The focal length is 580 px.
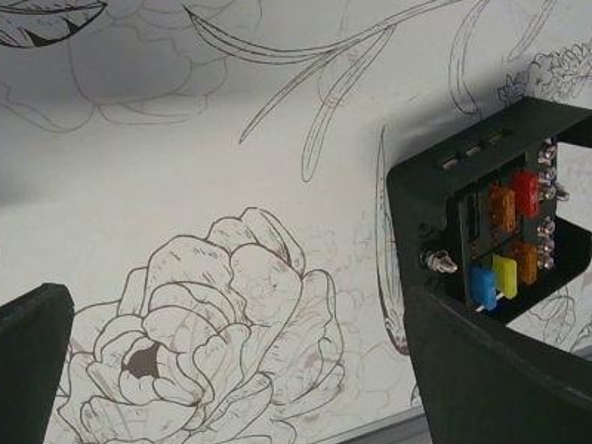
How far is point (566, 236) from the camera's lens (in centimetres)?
28.6

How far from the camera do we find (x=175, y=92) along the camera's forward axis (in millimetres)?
183

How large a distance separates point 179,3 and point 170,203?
0.065 meters

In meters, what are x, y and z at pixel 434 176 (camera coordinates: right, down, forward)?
(0.053, -0.018, 0.232)

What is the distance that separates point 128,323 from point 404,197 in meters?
0.119

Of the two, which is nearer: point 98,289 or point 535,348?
point 535,348

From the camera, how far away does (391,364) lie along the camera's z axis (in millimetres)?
295

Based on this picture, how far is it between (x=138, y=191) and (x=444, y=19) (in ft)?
0.447

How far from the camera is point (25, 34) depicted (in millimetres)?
153

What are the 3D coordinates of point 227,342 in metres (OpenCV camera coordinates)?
(-0.028, 0.049, 0.233)

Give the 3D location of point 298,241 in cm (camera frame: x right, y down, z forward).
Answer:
(0.0, 0.8, 23.3)

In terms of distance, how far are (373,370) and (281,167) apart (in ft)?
0.416

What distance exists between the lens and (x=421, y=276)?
0.856ft

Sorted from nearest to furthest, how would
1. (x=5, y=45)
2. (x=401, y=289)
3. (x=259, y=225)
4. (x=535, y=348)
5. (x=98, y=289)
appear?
(x=535, y=348) < (x=5, y=45) < (x=98, y=289) < (x=259, y=225) < (x=401, y=289)

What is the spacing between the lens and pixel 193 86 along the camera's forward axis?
185 mm

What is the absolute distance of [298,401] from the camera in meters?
0.269

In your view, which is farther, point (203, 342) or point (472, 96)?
point (472, 96)

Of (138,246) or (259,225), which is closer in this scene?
(138,246)

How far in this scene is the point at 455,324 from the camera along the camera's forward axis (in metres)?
0.119

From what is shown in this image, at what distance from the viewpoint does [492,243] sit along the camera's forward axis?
25.9 centimetres

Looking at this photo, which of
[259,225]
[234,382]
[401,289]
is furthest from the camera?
[401,289]

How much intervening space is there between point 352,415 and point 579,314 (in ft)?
0.568

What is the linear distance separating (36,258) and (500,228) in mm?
182
